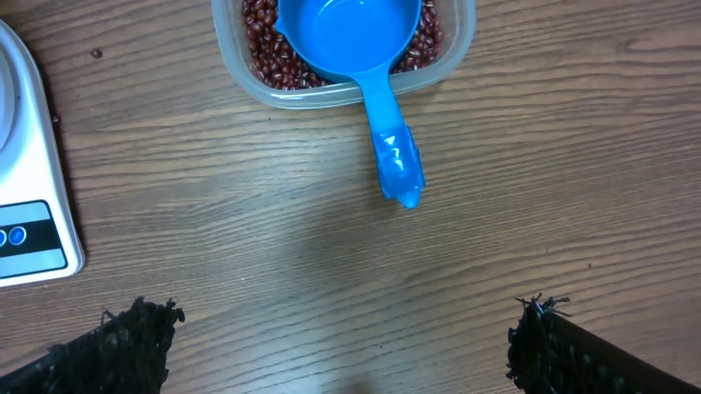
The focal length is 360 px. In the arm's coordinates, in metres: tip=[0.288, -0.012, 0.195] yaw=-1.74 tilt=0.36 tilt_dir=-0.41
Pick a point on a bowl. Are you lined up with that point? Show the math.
Bowl: pixel (336, 94)
Where the gripper would land: (326, 218)
Gap right in the picture ~ 0.003 m
Gap up in the picture ~ 0.088 m
Picture right, in the arm's axes = (cos(yaw), sin(yaw)) = (cos(-1.74), sin(-1.74)) = (-0.168, -0.986)
Picture up, in the arm's axes = (-sin(yaw), cos(yaw)) = (0.986, -0.168)
Move = gap right * picture right + gap up * picture up = 0.003 * (-0.168, -0.986) + 0.088 * (0.986, -0.168) = (0.086, -0.018) m
New position = tip + move = (0.288, -0.012) + (0.086, -0.018) = (0.374, -0.030) m
Distance to move = sqrt(0.086**2 + (-0.018)**2) = 0.088 m
Lined up (within 0.02 m)? 0.088 >= 0.02, so no
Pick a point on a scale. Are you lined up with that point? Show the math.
Scale: pixel (42, 256)
Where the gripper would land: (326, 218)
Gap right in the picture ~ -0.218 m
Gap up in the picture ~ -0.026 m
Picture right, in the arm's axes = (cos(yaw), sin(yaw)) = (cos(-1.74), sin(-1.74)) = (-0.168, -0.986)
Picture up, in the arm's axes = (-sin(yaw), cos(yaw)) = (0.986, -0.168)
Move = gap right * picture right + gap up * picture up = -0.218 * (-0.168, -0.986) + (-0.026) * (0.986, -0.168) = (0.011, 0.219) m
New position = tip + move = (0.288, -0.012) + (0.011, 0.219) = (0.299, 0.207) m
Distance to move = sqrt(0.011**2 + 0.219**2) = 0.219 m
Lined up (within 0.02 m)? 0.219 >= 0.02, so no
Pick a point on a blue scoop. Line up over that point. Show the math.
Blue scoop: pixel (348, 34)
Where the gripper would land: (326, 218)
Gap right in the picture ~ 0.014 m
Gap up in the picture ~ 0.137 m
Picture right, in the arm's axes = (cos(yaw), sin(yaw)) = (cos(-1.74), sin(-1.74)) = (-0.168, -0.986)
Picture up, in the arm's axes = (-sin(yaw), cos(yaw)) = (0.986, -0.168)
Move = gap right * picture right + gap up * picture up = 0.014 * (-0.168, -0.986) + 0.137 * (0.986, -0.168) = (0.133, -0.037) m
New position = tip + move = (0.288, -0.012) + (0.133, -0.037) = (0.421, -0.049) m
Distance to move = sqrt(0.133**2 + (-0.037)**2) = 0.138 m
Lined up already (within 0.02 m)? 0.138 >= 0.02, so no
